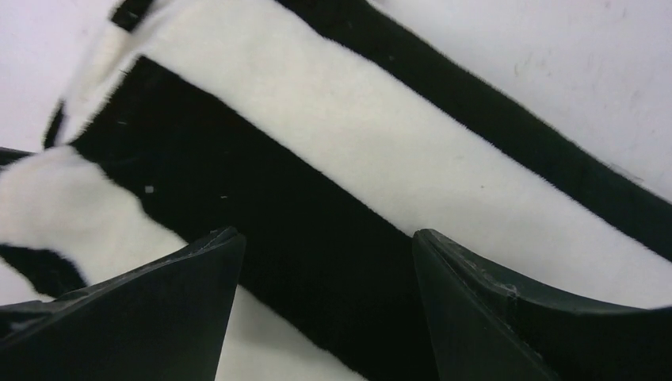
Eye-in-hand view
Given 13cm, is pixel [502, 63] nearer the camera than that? No.
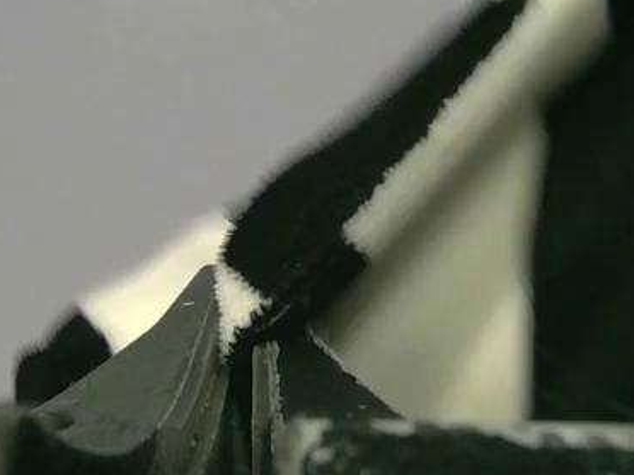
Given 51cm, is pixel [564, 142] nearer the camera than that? Yes.
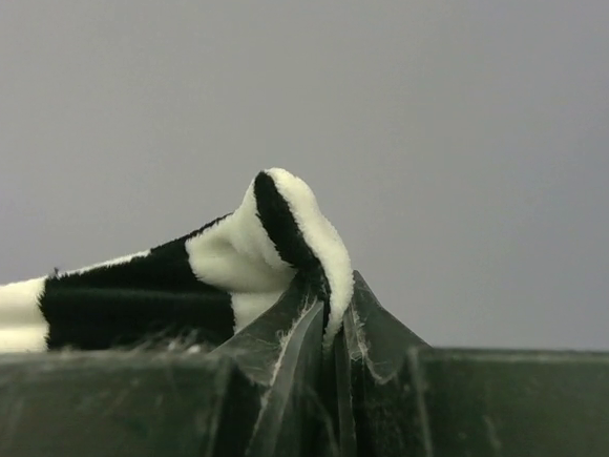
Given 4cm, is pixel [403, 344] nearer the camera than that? No.
